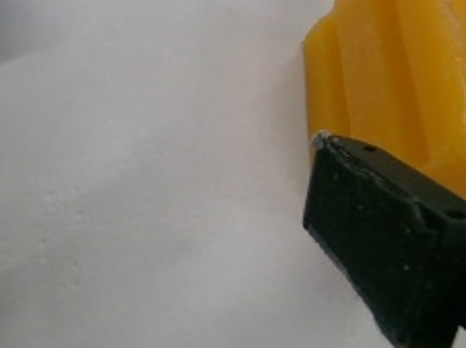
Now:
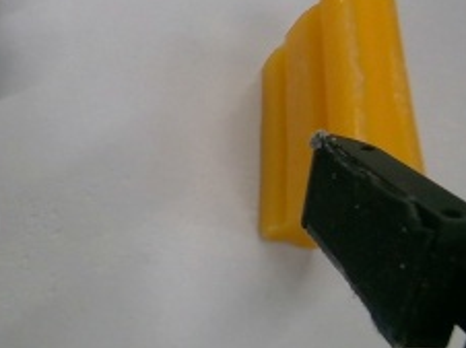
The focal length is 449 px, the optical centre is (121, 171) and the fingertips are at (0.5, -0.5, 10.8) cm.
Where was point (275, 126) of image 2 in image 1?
[326, 101]
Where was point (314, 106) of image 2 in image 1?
[387, 68]
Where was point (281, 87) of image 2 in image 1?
[333, 56]
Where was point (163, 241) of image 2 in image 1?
[205, 227]
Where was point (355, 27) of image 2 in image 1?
out of view
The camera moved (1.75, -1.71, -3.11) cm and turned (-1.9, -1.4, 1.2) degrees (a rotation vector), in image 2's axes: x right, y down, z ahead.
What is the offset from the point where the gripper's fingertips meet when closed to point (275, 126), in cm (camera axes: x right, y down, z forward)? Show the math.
Match in image 1: (326, 101)
Lens distortion: small
With the camera's turn undone = (326, 101) rotated by (1.9, 1.4, -1.2) degrees = (339, 80)
Disparity in x = 339 − 275 = 64 px
Pixels from centre = 339 − 121 = 218 px
Depth = (focal length × move right − pixels from centre × move ahead) ÷ disparity = (449 × 1.75 − 218 × (-3.11)) ÷ 64 = (785.75 − (-677.98)) ÷ 64 = 1463.73 ÷ 64 = 22.9 cm
Right of the camera = (x − centre x) × depth ÷ focal length = (275 − 121) × 22.9 ÷ 449 = 7.9 cm
Down from the camera = (y − centre y) × depth ÷ focal length = (126 − 171) × 22.9 ÷ 449 = -2.3 cm
From the fingertips = (right, down, depth) − fingertips = (7.9, -2.3, 22.9) − (0.5, -0.5, 10.8) = (7.4, -1.8, 12.1) cm
Between the fingers? no
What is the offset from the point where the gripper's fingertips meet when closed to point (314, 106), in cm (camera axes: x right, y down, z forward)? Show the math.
Match in image 1: (387, 68)
Lens distortion: small
With the camera's turn undone = (387, 68) rotated by (1.9, 1.4, -1.2) degrees = (402, 45)
Disparity in x = 402 − 314 = 88 px
Pixels from centre = 402 − 121 = 281 px
Depth = (focal length × move right − pixels from centre × move ahead) ÷ disparity = (449 × 1.75 − 281 × (-3.11)) ÷ 88 = (785.75 − (-873.91)) ÷ 88 = 1659.66 ÷ 88 = 18.9 cm
Right of the camera = (x − centre x) × depth ÷ focal length = (314 − 121) × 18.9 ÷ 449 = 8.1 cm
Down from the camera = (y − centre y) × depth ÷ focal length = (106 − 171) × 18.9 ÷ 449 = -2.7 cm
From the fingertips = (right, down, depth) − fingertips = (8.1, -2.7, 18.9) − (0.5, -0.5, 10.8) = (7.6, -2.2, 8.1) cm
Between the fingers? no
